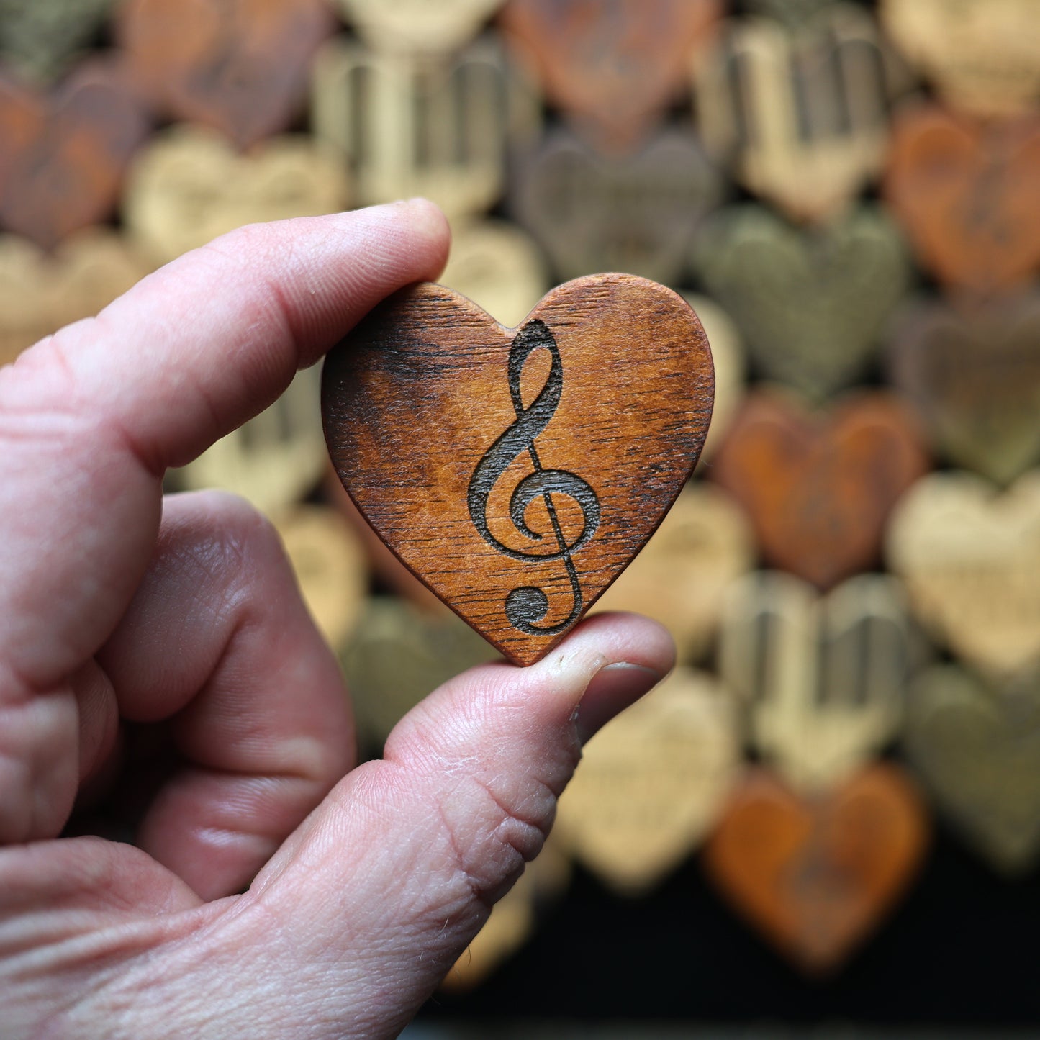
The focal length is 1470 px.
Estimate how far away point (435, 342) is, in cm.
19.6
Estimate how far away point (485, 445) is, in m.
0.196
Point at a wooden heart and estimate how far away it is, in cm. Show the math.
Location: (519, 443)
Endpoints: (357, 502), (710, 371)
Apparent size = √((710 − 357)² + (502 − 371)²) = 377 px
Real size ≈ 5.0 cm
Distance = focal length × real size / apparent size = 1470 × 5.0 / 377 = 19.5 cm
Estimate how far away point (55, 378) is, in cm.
17.0
